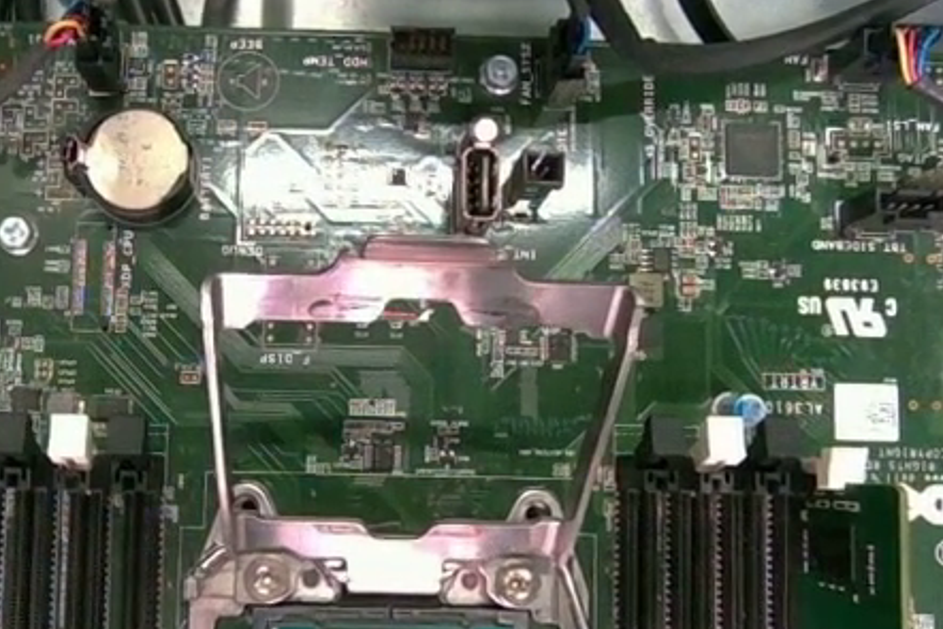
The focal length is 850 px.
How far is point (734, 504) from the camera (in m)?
0.160
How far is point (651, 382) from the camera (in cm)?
16.6
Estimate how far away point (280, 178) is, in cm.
16.8
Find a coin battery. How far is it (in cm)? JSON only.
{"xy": [137, 165], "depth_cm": 16.1}
